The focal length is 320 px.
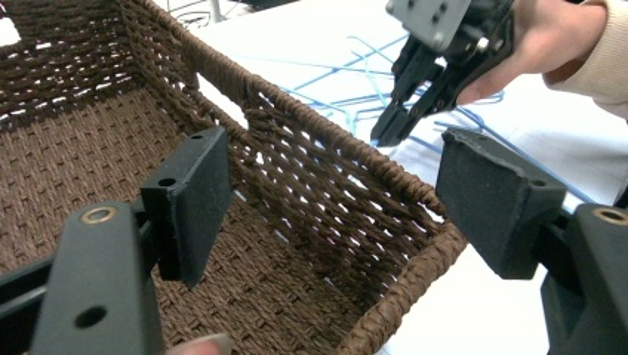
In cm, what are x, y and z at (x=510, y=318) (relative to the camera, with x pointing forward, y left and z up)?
(21.8, -13.4, -9.7)

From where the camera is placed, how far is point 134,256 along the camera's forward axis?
0.060 m

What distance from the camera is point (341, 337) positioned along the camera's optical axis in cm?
19.8

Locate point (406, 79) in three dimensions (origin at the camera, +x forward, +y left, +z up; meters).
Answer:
(0.276, -0.080, 0.085)

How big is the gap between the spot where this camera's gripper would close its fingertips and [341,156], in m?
0.054

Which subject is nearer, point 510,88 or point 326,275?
point 326,275

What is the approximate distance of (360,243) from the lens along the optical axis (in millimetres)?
178

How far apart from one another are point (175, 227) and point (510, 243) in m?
0.081

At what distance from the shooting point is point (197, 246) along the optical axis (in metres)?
0.083

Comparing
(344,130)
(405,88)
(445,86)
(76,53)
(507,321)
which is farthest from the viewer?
(76,53)

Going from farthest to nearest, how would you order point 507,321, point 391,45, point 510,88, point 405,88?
point 391,45 > point 510,88 > point 405,88 > point 507,321

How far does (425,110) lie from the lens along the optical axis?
26.7 centimetres

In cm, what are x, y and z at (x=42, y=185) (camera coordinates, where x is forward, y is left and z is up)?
(26.2, 22.4, -0.7)

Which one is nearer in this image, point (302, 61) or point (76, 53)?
point (76, 53)

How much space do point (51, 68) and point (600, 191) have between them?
54.9cm

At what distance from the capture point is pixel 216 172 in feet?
0.320

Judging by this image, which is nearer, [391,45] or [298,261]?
[298,261]

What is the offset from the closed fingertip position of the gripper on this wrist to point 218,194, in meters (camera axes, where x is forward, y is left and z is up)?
(-0.008, 0.034, -0.010)

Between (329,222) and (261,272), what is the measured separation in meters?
0.070

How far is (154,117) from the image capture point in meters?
0.331

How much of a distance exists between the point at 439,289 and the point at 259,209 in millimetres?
146

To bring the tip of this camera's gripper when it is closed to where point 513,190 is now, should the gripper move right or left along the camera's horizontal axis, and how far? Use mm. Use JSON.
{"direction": "right", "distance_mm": 43}

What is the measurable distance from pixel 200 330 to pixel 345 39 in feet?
1.487

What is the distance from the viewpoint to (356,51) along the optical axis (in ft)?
1.563

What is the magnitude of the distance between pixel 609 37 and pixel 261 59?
1.182 feet

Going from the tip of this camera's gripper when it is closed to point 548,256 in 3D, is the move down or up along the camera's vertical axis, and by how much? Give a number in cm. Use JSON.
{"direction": "down", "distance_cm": 2.3}

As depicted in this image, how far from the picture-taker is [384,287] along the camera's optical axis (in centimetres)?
18.1
